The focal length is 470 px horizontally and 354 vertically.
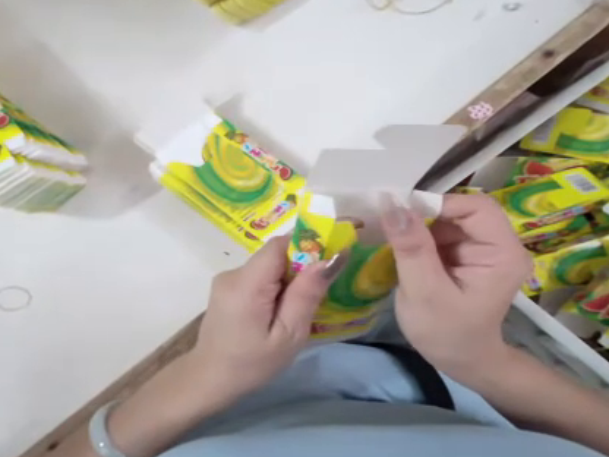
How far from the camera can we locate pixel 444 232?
24.2 cm

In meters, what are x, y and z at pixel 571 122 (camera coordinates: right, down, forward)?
(0.257, -0.138, 0.489)

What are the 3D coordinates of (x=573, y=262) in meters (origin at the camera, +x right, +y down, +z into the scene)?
(0.247, 0.041, 0.476)

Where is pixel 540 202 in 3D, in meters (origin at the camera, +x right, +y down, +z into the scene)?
(0.222, -0.034, 0.480)

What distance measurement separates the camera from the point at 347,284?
0.252 meters

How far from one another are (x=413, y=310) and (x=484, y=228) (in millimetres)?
61

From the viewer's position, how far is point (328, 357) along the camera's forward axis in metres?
0.380

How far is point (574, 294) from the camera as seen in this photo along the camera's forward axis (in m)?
0.492

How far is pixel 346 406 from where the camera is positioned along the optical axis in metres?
0.346

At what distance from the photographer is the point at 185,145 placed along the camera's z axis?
36.9 cm

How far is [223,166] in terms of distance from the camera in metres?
0.367

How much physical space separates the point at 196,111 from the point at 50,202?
158 millimetres

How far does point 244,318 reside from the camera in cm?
22.8

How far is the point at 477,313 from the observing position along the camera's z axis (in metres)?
0.234
